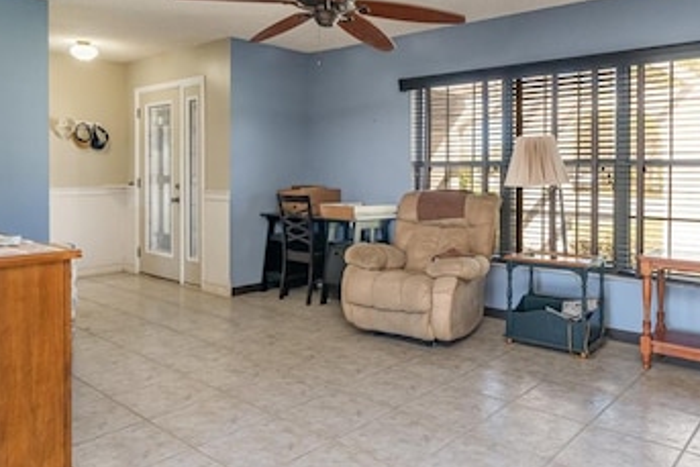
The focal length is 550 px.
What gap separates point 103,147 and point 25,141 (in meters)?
2.54

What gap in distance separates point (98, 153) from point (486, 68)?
4816 millimetres

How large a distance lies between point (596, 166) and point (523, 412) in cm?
202

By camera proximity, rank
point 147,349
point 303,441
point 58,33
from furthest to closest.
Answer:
1. point 58,33
2. point 147,349
3. point 303,441

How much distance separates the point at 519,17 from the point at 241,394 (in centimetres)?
344

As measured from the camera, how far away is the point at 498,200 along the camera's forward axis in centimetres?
423

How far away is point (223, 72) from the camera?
5694 mm

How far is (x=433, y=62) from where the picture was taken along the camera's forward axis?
16.0 feet

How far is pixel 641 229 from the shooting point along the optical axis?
3667 mm

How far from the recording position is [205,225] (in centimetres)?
608

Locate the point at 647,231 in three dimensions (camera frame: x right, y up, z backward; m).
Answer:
(2.12, 0.01, -3.64)

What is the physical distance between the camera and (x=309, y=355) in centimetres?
383

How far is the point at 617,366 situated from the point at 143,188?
567 cm

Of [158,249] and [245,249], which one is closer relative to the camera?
[245,249]

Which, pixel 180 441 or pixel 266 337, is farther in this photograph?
pixel 266 337

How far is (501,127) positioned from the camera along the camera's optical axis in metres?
4.46

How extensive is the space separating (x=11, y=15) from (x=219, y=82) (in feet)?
5.88

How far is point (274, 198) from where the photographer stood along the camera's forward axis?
19.8ft

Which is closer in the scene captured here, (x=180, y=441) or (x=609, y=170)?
(x=180, y=441)

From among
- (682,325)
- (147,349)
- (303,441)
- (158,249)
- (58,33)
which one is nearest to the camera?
(303,441)

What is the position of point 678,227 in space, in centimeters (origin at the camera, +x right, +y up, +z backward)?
(226, 4, -350)

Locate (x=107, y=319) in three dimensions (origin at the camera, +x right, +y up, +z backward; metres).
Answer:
(-1.94, -0.67, -5.04)

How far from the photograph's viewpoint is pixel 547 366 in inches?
134
